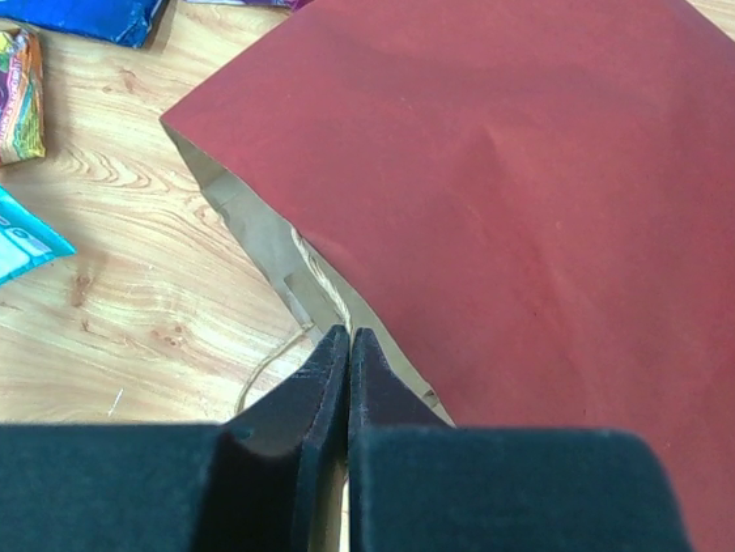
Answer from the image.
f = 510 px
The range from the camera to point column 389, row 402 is 9.0 cm.
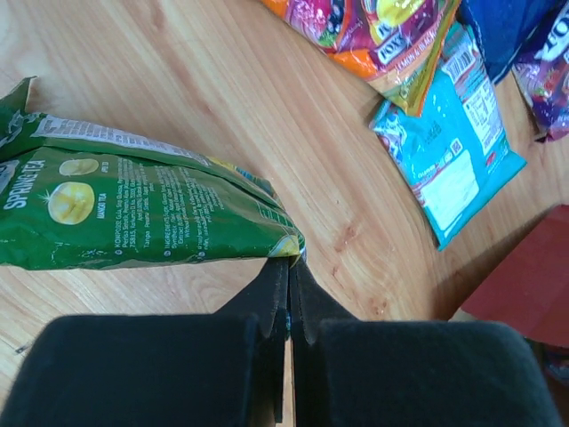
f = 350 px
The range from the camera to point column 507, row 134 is 38.5 cm.
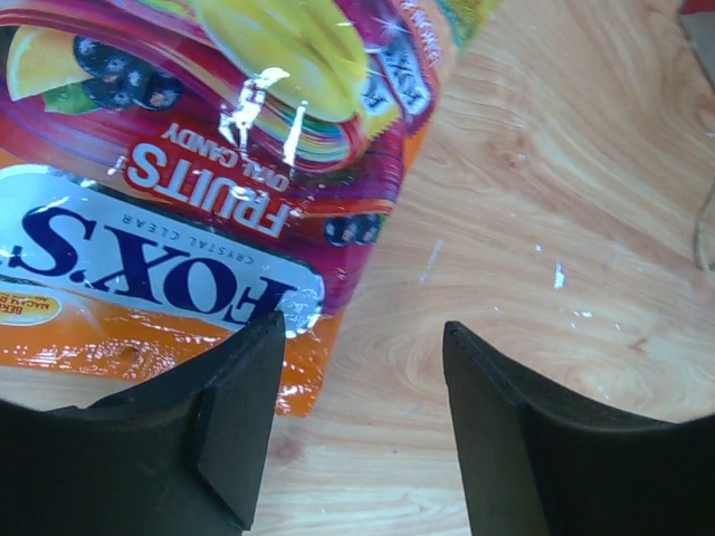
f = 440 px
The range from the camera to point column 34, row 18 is 9.6 cm.
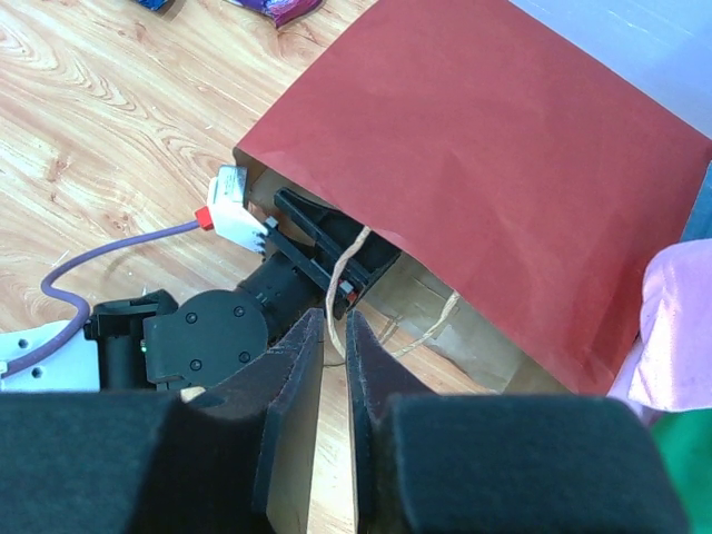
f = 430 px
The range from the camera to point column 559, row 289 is 29.1 cm.
